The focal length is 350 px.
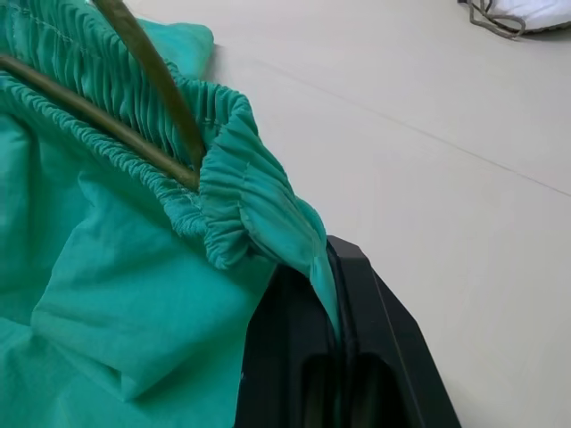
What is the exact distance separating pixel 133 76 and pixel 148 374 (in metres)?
0.09

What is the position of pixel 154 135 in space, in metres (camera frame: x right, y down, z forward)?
(-0.030, -0.018, 0.083)

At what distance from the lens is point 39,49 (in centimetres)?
9.5

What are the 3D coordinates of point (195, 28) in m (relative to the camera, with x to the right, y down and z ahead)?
(-0.074, -0.160, 0.303)

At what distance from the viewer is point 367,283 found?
67 millimetres

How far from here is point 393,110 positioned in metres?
0.29

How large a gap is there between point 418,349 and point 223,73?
31.2 centimetres

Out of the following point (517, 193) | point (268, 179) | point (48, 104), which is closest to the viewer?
point (268, 179)

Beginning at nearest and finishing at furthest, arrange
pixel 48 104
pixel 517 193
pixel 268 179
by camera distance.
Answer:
pixel 268 179
pixel 48 104
pixel 517 193

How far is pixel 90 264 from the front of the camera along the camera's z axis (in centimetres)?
11.2

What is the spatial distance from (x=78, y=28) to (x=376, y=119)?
0.762 feet

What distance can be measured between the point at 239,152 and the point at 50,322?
0.327 feet

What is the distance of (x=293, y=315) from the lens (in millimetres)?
62

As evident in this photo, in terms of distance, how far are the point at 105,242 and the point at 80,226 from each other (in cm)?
1.2

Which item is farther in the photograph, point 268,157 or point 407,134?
point 407,134

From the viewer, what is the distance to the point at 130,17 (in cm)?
6.3

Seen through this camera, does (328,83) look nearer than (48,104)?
No

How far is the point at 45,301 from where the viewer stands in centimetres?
11.9

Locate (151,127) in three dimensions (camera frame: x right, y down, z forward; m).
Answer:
(-0.031, -0.020, 0.083)

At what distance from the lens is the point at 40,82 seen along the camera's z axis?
0.316 ft

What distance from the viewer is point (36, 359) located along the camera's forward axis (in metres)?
0.12

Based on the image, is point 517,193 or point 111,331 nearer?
point 111,331

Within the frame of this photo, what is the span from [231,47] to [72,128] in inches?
11.66
